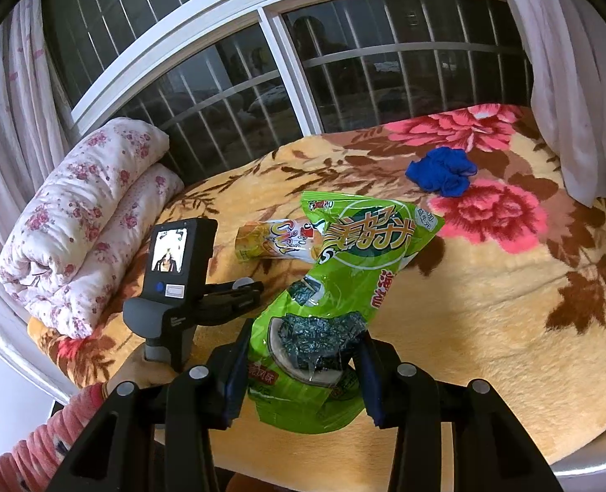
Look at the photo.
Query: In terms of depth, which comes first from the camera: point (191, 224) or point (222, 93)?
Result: point (191, 224)
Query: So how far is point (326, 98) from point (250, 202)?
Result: about 41.1 centimetres
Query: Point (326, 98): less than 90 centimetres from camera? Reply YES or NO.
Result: YES
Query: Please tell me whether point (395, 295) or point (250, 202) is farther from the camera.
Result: point (250, 202)
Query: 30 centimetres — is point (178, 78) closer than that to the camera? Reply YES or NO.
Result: NO
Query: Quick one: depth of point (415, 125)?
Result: about 54.2 centimetres
